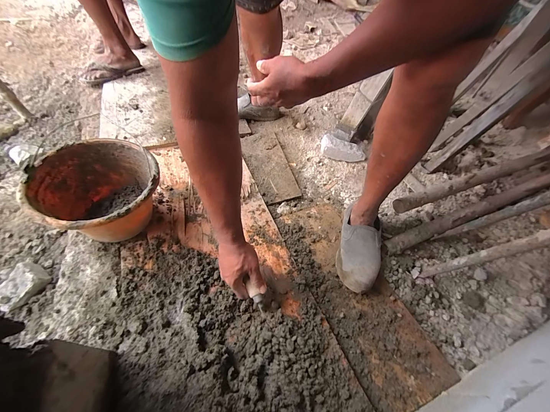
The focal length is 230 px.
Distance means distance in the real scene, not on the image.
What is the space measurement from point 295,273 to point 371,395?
10.44 inches

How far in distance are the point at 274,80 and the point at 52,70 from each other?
4.113 feet

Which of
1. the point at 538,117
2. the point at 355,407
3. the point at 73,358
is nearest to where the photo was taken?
the point at 73,358

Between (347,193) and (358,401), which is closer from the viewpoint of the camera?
(358,401)

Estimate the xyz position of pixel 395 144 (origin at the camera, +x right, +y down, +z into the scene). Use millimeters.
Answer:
(238, -121, 455)

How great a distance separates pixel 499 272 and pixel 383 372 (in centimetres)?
45.1

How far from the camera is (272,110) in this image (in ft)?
2.96

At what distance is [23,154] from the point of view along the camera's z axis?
2.413 ft

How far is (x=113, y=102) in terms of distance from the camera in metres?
0.86

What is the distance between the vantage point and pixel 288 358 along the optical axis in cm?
42.1

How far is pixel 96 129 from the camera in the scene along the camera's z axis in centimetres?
79.4

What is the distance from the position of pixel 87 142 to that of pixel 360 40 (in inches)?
23.96

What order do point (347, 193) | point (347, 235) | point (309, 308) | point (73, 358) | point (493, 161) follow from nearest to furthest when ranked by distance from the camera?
point (73, 358) < point (309, 308) < point (347, 235) < point (347, 193) < point (493, 161)

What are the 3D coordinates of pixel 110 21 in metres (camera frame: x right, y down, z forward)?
(-0.624, -0.703, 0.881)

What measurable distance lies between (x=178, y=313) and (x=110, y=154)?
1.393 feet

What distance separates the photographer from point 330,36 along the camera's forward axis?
57.14 inches

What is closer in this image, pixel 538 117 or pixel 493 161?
pixel 493 161

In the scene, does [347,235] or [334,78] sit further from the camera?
[347,235]

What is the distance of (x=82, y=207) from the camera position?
0.58 metres

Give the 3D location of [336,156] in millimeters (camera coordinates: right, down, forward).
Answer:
(219, -175, 821)

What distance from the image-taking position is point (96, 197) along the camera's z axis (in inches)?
24.15

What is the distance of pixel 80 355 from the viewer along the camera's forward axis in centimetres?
34.1

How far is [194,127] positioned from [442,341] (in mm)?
662
